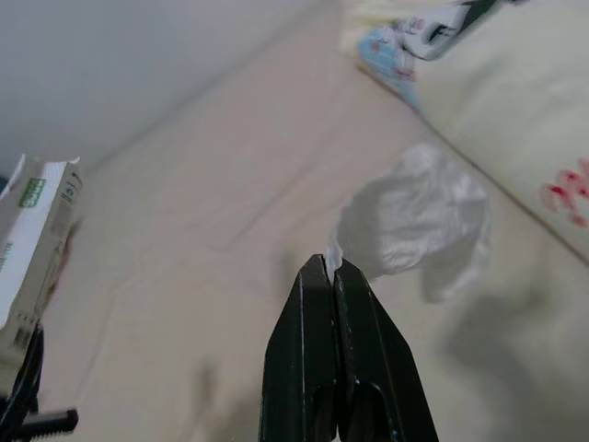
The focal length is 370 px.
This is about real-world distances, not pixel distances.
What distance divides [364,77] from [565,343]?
1.347 ft

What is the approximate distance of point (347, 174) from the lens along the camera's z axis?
466 millimetres

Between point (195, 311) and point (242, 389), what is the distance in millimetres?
155

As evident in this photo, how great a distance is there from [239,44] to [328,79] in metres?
0.329

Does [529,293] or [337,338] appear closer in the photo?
[337,338]

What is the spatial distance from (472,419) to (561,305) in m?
0.101

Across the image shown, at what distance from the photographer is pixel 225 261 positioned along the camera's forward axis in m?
0.531

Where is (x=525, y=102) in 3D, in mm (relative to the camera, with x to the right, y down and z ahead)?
(161, -80, 259)

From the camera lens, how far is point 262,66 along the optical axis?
0.793m

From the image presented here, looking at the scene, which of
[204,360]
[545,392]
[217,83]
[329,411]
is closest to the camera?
[329,411]

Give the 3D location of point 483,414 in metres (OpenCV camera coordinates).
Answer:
(0.131, 0.136, 0.256)

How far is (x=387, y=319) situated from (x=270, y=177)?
1.641 ft

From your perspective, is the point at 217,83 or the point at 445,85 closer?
the point at 445,85

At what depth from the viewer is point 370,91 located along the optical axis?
1.683 feet

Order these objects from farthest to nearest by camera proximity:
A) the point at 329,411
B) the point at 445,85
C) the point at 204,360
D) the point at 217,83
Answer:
the point at 217,83 > the point at 204,360 > the point at 445,85 > the point at 329,411

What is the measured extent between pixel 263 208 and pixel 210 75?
48.4 centimetres

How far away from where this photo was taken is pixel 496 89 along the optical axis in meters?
0.279

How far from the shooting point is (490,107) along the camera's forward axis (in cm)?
28.7

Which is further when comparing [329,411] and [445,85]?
[445,85]

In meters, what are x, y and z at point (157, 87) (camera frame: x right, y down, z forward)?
(-0.326, -0.311, 0.898)

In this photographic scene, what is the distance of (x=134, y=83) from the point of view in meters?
0.892

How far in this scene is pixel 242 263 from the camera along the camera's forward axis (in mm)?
505

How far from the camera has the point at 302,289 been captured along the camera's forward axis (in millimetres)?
85
